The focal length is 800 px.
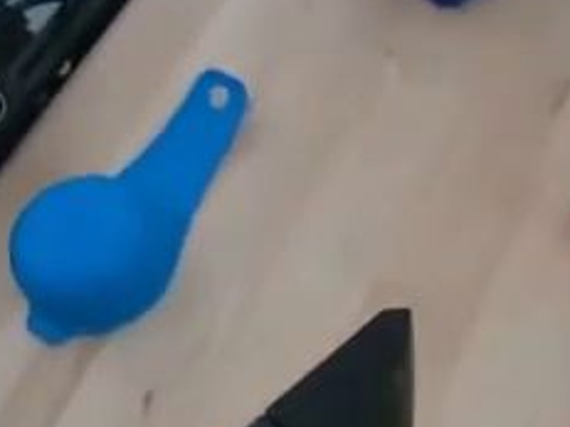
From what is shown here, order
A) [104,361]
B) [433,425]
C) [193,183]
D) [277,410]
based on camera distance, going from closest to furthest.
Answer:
[277,410] → [433,425] → [104,361] → [193,183]

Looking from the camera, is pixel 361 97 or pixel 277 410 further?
pixel 361 97

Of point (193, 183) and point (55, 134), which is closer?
point (193, 183)

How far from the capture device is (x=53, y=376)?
0.35 meters

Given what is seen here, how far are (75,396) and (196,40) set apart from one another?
0.19m

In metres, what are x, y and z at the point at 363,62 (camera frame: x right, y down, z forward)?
(0.041, -0.076, 0.408)

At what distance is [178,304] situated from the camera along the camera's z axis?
362 mm

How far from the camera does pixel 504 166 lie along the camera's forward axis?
36.6 cm

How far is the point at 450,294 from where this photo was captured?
1.117 ft

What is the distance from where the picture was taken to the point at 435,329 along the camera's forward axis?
334 mm

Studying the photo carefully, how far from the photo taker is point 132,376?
0.35m

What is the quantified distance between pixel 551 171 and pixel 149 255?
18.3 centimetres

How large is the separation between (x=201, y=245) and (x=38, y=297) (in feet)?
0.23

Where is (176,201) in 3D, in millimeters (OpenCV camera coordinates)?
(-47, -5, 382)

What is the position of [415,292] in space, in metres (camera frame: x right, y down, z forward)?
(0.057, 0.034, 0.344)

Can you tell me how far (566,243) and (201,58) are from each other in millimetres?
207

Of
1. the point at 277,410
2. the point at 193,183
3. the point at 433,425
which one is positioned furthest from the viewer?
the point at 193,183

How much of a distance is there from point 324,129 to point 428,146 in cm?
5.1

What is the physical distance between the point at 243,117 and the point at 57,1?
12.2 cm

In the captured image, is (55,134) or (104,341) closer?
(104,341)

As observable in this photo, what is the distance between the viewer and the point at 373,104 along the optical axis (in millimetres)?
395

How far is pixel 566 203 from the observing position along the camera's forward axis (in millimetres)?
351

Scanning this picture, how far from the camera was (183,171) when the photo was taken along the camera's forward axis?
387 millimetres
